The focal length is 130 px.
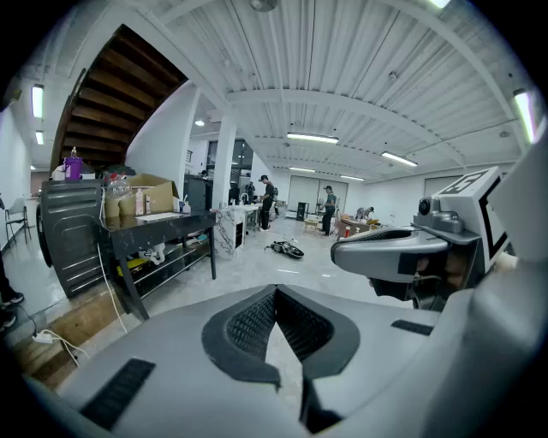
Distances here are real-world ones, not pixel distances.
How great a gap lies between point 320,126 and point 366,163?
2.861 meters

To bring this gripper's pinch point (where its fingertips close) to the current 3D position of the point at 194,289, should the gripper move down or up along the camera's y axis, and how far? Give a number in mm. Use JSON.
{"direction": "down", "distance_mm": 746}

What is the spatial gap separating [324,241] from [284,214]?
7.311ft

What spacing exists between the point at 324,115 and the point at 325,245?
10.127ft

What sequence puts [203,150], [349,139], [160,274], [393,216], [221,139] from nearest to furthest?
[160,274], [221,139], [349,139], [393,216], [203,150]

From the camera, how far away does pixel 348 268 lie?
3.88 inches

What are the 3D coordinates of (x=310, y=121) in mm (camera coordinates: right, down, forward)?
(841, -2230, 2456)

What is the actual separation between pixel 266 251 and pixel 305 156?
4055 mm

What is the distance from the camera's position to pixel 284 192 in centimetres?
523.7

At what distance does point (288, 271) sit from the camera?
190.9cm

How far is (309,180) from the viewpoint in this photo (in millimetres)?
5054

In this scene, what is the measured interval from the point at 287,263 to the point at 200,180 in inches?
81.98

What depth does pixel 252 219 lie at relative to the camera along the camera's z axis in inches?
139.91

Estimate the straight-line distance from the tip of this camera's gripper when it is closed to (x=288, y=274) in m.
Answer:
1.907

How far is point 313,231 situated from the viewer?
184.53 inches

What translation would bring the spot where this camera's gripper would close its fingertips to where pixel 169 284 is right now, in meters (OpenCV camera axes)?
(-1.239, 0.714, 1.070)

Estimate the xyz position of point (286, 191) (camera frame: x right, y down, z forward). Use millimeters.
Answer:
(537, -1180, 5221)

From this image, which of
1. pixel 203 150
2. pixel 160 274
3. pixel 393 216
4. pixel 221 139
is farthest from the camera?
pixel 203 150

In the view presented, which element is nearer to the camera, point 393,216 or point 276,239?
point 276,239

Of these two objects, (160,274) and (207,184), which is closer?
(160,274)

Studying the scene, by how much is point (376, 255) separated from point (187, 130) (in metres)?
2.201

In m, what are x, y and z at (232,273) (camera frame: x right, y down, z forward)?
(-0.572, 0.753, 1.680)

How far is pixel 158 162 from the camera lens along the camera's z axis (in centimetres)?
146.2

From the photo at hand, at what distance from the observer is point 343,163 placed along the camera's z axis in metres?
4.653

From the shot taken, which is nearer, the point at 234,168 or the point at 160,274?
the point at 160,274

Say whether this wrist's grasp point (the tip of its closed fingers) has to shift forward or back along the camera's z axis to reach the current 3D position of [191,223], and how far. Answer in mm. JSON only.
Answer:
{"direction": "forward", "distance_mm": 865}

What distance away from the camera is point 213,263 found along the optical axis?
55.93 inches
